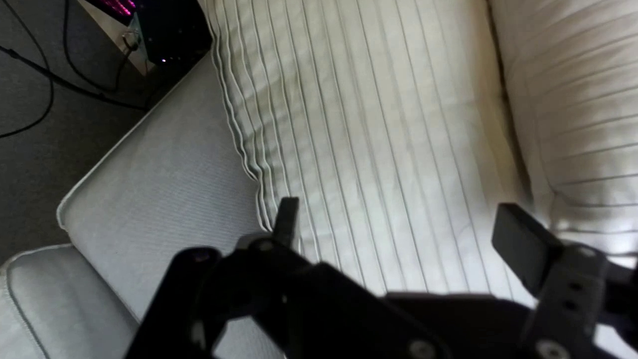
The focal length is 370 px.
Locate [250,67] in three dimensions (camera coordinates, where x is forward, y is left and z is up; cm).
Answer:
(28.5, 5.5, 8.8)

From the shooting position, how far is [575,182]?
194 millimetres

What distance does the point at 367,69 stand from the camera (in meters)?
0.259

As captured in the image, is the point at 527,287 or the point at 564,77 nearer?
the point at 527,287

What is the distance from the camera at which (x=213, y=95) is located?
0.433 m

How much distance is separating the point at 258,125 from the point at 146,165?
0.747 ft

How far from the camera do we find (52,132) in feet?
3.172

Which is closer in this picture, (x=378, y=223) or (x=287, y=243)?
(x=287, y=243)

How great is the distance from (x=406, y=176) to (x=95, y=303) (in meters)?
0.386

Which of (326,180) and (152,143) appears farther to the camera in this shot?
(152,143)

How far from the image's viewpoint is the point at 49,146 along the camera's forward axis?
3.172 ft

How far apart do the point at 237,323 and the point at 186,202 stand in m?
0.151

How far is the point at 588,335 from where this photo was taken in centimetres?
7.2

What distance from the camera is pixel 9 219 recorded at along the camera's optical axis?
97.8 centimetres

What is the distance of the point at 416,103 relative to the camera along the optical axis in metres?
0.254

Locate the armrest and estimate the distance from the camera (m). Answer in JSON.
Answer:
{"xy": [60, 302], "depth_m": 0.393}

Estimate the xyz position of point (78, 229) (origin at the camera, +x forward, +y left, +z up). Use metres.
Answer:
(0.464, 0.308, -0.063)

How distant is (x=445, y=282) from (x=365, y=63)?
0.543ft
